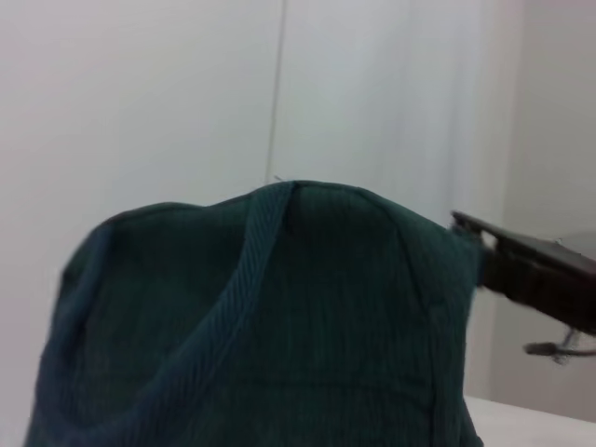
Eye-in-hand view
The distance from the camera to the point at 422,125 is 107.6 centimetres.
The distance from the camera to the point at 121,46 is 51.5 centimetres.
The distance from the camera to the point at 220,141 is 62.9 centimetres.
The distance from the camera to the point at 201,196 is 61.1 centimetres.
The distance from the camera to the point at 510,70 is 153.2 centimetres.
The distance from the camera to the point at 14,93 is 44.0 centimetres.
